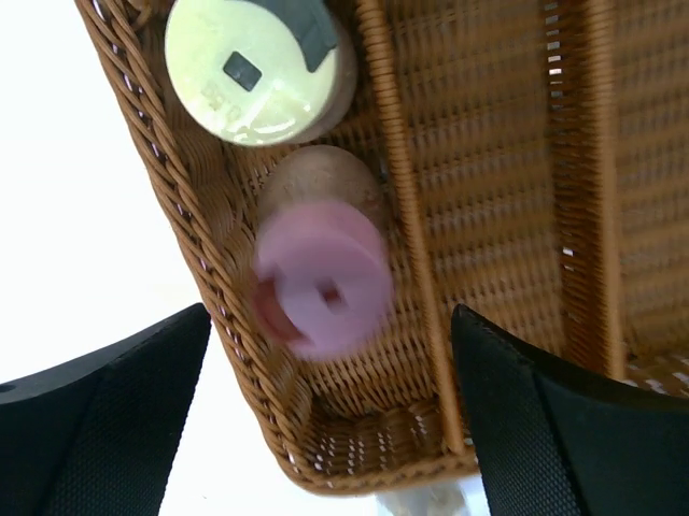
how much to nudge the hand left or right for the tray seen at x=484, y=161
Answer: Right 8.1 cm.
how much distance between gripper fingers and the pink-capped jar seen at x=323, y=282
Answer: 1.7 cm.
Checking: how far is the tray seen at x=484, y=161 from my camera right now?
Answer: 22.7 cm.
